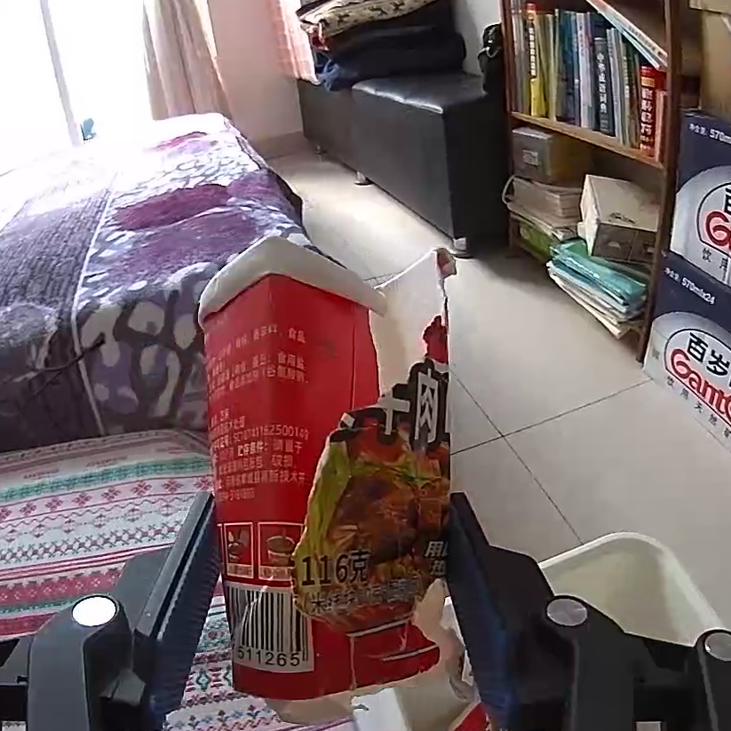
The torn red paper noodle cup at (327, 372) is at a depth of 3.9 in.
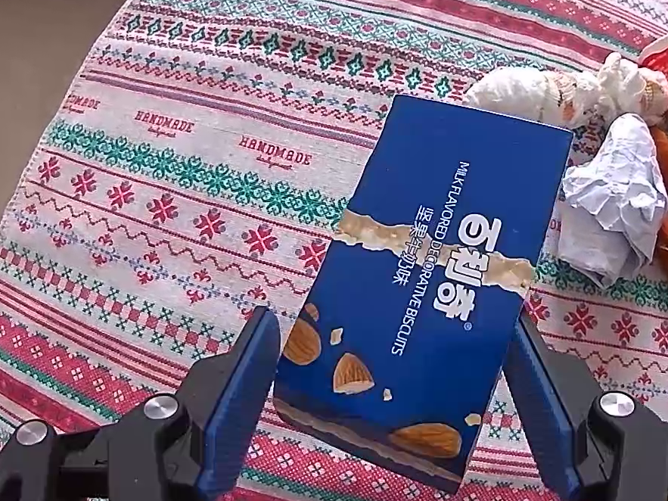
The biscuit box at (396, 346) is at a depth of 4.2 in.
